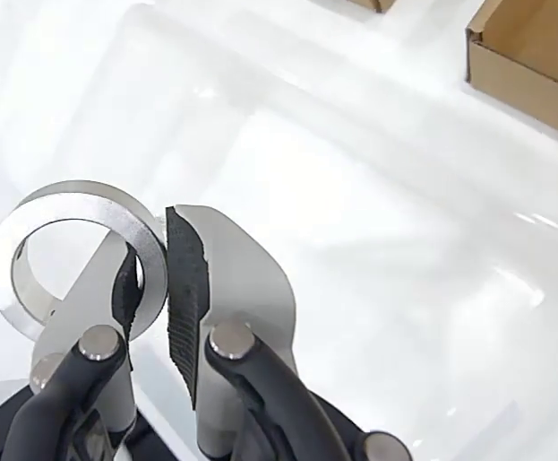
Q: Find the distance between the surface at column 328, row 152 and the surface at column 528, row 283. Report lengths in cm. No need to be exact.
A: 14
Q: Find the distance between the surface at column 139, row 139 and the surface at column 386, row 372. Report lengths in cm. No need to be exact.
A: 27
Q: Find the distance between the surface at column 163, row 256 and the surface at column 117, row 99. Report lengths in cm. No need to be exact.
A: 32
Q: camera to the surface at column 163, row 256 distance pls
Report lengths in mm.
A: 121
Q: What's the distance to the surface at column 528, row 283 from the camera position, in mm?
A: 260
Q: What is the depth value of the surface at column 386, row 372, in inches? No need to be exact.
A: 11
